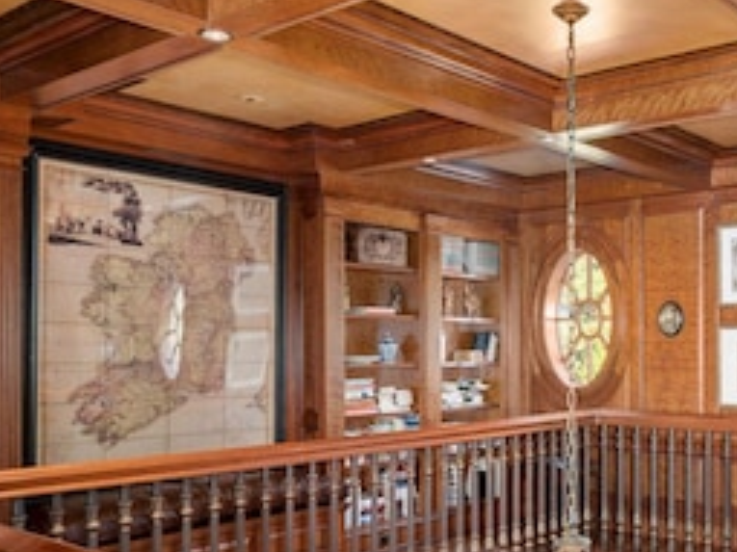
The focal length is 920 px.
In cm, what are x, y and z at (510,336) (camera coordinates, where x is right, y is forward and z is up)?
(127, 804, -54)

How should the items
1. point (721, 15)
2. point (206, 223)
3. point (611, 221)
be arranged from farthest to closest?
point (611, 221) → point (206, 223) → point (721, 15)

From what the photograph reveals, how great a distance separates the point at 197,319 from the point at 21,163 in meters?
1.40

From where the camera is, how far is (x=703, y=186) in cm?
683

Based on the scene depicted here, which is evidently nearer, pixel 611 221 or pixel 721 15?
pixel 721 15

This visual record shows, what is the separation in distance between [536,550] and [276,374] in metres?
2.35

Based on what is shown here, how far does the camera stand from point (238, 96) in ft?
18.6

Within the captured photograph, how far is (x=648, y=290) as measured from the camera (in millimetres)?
7263

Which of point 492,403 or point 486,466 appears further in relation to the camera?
point 492,403

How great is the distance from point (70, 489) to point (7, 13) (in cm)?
228

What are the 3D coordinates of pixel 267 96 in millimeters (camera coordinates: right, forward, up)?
(-545, 5662, 1030)

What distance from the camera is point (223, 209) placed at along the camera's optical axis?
6.43 metres

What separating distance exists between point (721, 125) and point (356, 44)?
2.89 meters

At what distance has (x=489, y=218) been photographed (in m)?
7.96

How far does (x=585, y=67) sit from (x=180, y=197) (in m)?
2.75

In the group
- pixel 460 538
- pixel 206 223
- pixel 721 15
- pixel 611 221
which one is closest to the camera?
pixel 721 15

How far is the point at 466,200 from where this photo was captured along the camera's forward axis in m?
7.71

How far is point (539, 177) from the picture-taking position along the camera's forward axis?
787 cm

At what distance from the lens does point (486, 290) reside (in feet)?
26.8

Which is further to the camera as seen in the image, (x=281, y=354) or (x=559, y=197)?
(x=559, y=197)

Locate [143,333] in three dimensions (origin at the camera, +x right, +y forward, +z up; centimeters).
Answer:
(-131, 591, -37)

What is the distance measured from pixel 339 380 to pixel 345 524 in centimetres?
193

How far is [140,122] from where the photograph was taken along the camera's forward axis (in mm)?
5896
